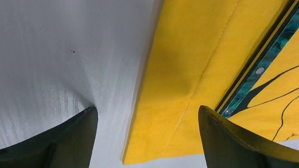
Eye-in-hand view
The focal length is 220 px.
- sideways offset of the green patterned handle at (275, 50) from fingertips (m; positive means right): 0.08
